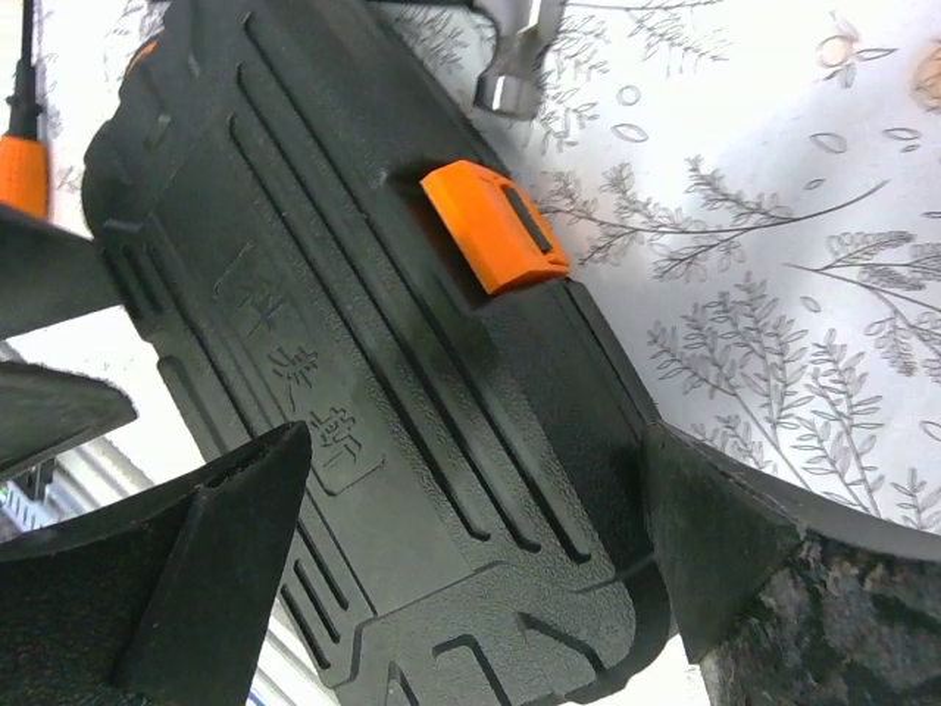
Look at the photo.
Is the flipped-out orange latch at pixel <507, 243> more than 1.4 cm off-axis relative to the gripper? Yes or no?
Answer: yes
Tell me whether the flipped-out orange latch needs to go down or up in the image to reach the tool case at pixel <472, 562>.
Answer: down
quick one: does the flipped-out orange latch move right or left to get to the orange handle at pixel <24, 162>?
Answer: left
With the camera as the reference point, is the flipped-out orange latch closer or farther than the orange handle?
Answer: closer
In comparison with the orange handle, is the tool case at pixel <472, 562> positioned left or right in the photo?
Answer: right
